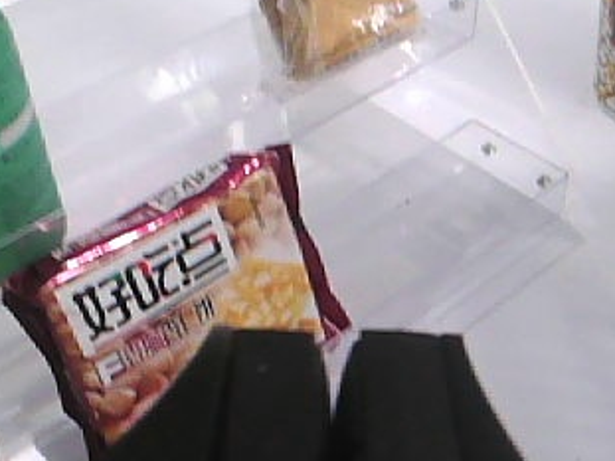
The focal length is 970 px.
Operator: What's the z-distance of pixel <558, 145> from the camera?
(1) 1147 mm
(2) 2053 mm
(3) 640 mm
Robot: 3
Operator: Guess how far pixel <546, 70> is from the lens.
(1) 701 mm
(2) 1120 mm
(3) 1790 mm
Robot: 1
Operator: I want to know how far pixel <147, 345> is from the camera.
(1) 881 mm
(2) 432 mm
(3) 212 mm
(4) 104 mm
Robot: 2
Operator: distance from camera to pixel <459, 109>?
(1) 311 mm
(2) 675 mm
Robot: 2
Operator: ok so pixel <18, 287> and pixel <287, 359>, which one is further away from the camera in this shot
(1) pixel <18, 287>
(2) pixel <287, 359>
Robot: 1
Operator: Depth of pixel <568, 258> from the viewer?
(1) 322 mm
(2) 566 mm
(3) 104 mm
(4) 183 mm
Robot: 2
